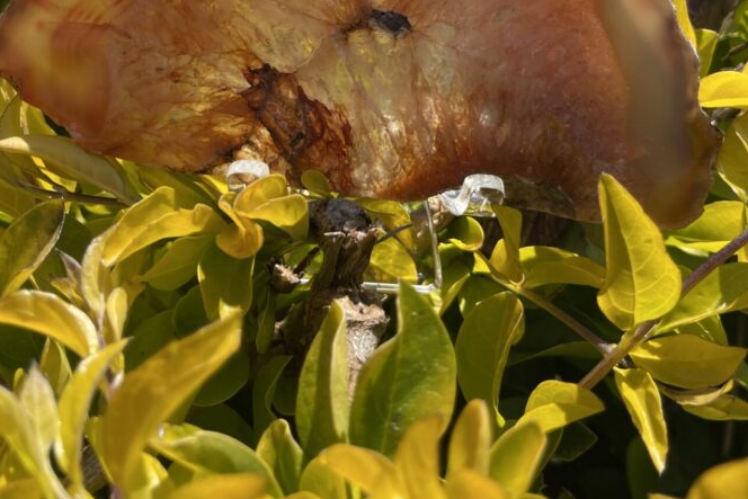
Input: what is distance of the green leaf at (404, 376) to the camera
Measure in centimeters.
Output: 24.6 centimeters
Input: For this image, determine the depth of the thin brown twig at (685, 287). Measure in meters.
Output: 0.273 meters
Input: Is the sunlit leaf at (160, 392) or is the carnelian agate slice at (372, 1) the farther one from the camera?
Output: the carnelian agate slice
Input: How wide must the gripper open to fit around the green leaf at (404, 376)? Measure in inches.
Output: 0.6 inches
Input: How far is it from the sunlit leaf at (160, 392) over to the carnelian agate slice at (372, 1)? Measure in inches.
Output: 3.7 inches
